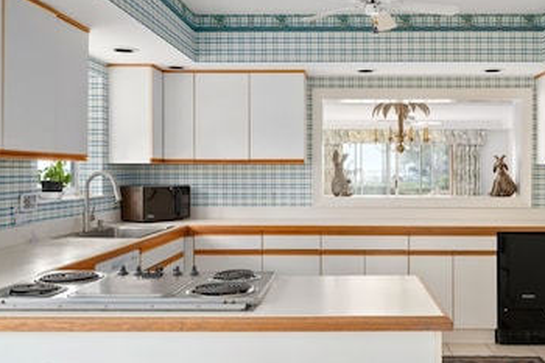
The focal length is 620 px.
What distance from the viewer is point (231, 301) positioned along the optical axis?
191 centimetres

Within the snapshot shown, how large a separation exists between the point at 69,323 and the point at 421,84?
163 inches

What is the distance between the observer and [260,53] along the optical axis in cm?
477

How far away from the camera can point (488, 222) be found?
483 centimetres

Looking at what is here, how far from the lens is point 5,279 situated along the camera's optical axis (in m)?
2.40

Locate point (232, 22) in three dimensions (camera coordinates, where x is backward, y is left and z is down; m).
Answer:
(-4.78, 0.29, -1.21)

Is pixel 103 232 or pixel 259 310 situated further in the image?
pixel 103 232

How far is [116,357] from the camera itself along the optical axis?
1.88 metres

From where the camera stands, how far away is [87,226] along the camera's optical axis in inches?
163

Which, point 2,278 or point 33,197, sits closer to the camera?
point 2,278

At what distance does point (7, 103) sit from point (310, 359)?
1.82 m

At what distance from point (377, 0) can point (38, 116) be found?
1.89 metres

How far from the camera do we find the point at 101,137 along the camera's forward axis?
479 cm

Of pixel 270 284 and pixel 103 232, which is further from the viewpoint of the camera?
pixel 103 232

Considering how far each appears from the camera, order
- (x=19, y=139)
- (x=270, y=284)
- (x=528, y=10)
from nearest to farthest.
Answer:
(x=270, y=284)
(x=19, y=139)
(x=528, y=10)

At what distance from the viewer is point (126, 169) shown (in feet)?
17.5

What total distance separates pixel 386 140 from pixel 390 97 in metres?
1.42

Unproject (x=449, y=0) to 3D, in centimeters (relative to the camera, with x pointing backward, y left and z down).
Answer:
(-429, -125, -128)

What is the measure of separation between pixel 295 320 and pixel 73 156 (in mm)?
2051

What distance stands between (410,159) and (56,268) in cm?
580

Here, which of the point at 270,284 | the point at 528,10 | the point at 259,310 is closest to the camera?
the point at 259,310

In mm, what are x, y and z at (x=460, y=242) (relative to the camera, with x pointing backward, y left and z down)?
(-4665, -1454, 470)

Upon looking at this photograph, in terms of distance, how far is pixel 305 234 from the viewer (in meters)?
4.78
